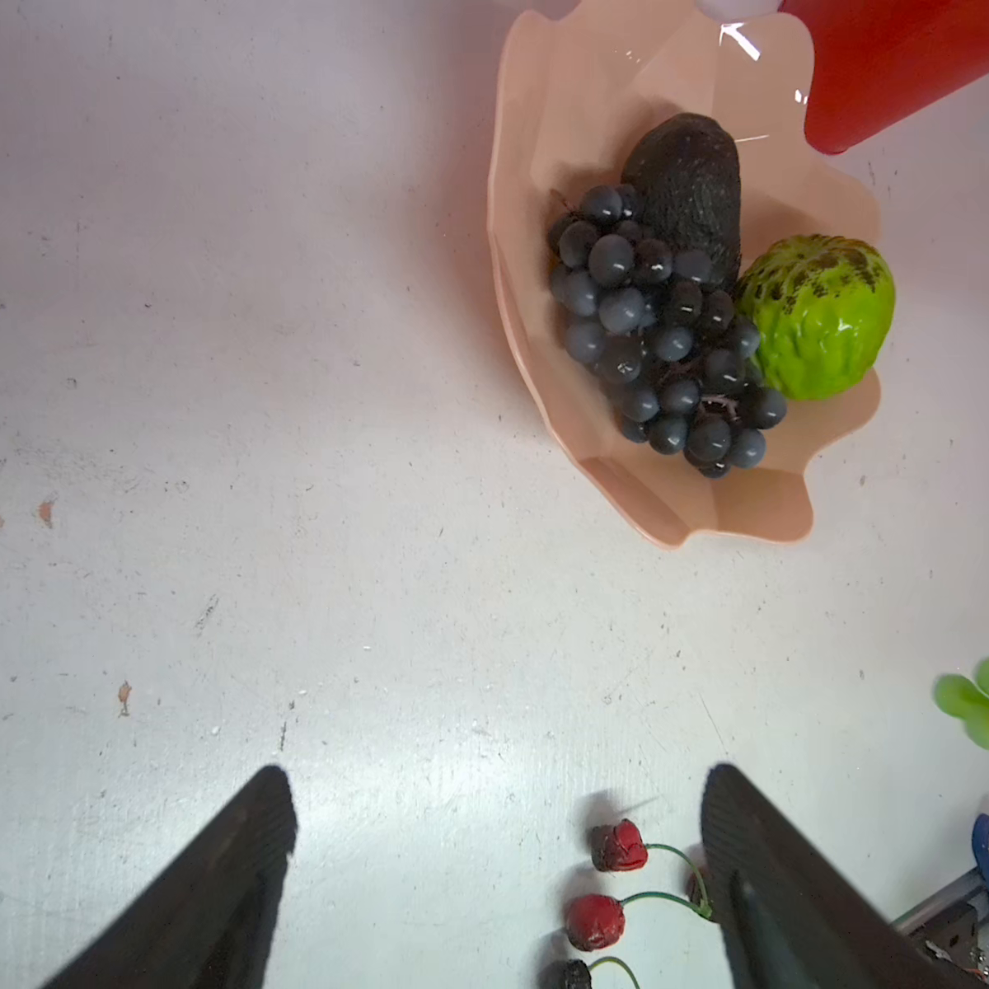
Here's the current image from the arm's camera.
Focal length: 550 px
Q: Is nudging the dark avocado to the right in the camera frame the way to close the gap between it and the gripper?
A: no
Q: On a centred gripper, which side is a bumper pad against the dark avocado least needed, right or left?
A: left
